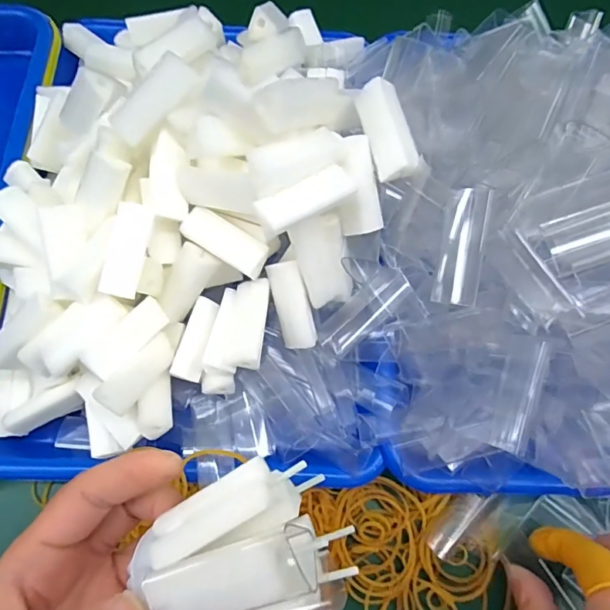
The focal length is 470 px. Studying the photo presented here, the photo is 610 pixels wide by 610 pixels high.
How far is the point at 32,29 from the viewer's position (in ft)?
1.14

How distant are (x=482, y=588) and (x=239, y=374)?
186mm

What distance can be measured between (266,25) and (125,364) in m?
0.22

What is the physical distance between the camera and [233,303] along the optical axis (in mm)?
251

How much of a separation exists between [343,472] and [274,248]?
0.436 feet

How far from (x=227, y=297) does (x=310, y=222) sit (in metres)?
0.06

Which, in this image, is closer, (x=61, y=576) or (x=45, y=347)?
(x=61, y=576)

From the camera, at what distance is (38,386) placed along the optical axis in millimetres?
272

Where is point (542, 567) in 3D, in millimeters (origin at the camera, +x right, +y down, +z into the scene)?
(134, 148, 263)

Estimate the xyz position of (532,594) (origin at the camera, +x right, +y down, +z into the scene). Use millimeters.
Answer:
(119, 152, 243)

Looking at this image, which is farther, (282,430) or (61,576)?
(282,430)

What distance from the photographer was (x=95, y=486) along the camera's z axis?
177 millimetres

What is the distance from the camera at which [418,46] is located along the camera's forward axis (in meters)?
0.24

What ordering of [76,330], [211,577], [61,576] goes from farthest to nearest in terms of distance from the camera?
1. [76,330]
2. [61,576]
3. [211,577]

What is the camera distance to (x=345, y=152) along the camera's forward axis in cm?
22.4

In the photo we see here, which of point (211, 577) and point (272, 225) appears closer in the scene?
point (211, 577)

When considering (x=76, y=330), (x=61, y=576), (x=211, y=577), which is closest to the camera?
(x=211, y=577)

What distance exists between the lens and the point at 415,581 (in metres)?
0.26

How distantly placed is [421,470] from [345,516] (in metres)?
0.06

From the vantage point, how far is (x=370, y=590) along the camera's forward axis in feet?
0.85

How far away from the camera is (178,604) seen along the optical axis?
0.462ft

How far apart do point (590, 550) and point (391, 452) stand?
10.2cm

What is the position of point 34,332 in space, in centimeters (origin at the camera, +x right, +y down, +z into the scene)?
(-13.9, 1.4, 23.6)
